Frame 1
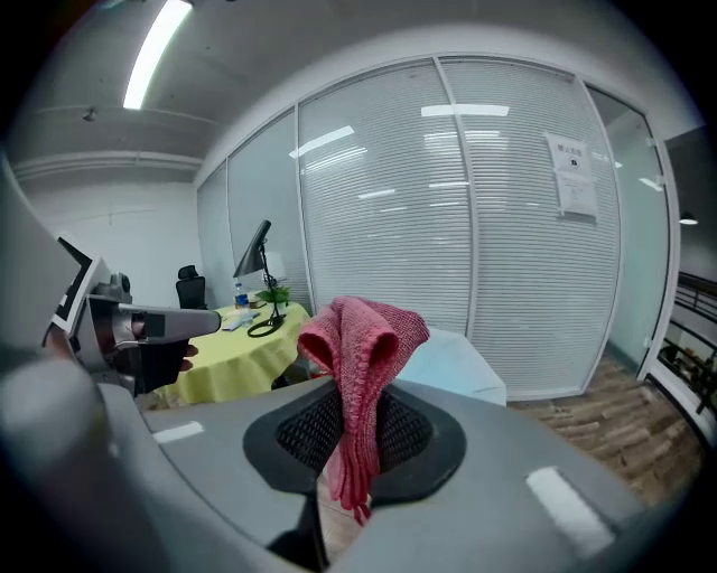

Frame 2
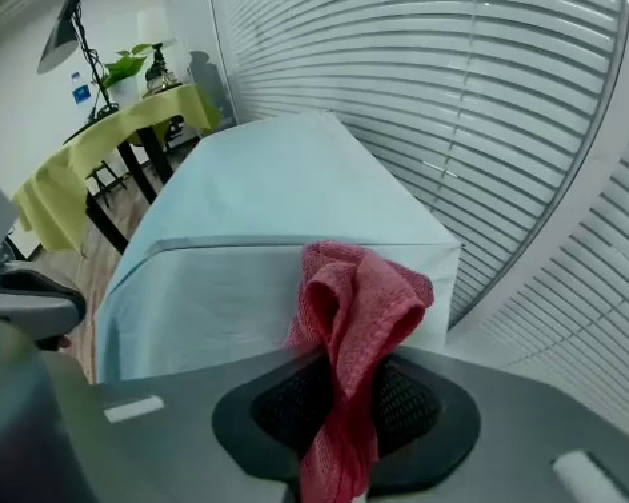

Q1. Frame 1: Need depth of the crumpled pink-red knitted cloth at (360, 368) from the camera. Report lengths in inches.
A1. 3.1 in

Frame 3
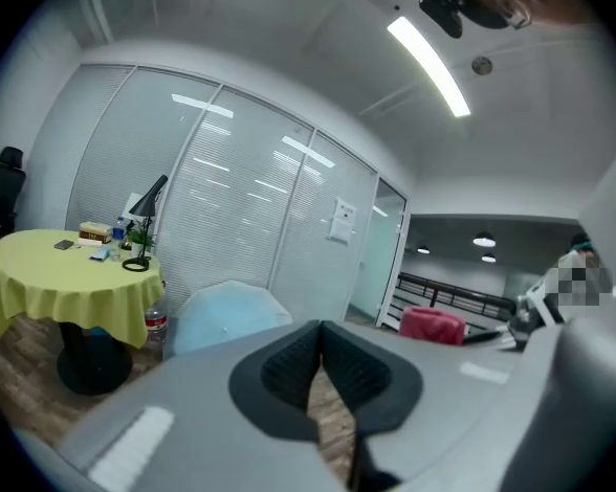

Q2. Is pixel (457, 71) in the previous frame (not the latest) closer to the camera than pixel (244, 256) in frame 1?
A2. Yes

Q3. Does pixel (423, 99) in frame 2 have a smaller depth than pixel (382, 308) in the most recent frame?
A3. Yes

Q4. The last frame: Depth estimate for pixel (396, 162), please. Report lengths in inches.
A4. 95.0 in

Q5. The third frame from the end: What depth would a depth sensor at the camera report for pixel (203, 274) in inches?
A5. 94.1 in

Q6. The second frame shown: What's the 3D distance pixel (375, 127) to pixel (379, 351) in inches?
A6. 15.2 in

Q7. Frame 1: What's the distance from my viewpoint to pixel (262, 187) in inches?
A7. 53.2 in

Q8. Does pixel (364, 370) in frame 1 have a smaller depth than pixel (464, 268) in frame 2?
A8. Yes

